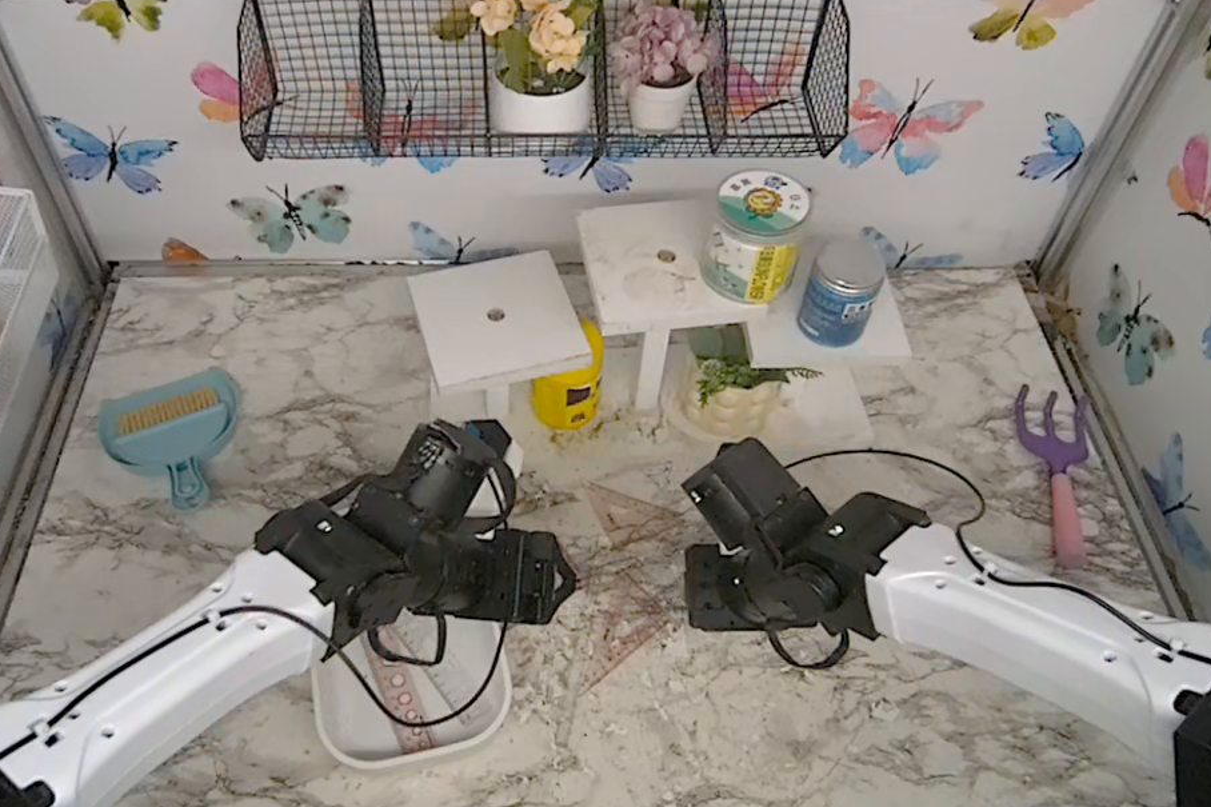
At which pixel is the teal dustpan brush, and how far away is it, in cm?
(155, 431), 106.5 cm
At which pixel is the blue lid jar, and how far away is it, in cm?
(835, 303), 90.3 cm
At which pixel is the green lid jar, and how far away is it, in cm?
(752, 250), 84.0 cm
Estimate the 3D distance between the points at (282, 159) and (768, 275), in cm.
46.9
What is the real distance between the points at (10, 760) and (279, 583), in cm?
15.5
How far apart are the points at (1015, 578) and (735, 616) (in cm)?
26.5
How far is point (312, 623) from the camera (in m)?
0.541
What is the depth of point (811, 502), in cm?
68.6
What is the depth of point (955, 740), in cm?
87.9
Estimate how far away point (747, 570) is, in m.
0.730
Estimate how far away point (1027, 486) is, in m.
1.042
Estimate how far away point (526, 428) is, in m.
1.076
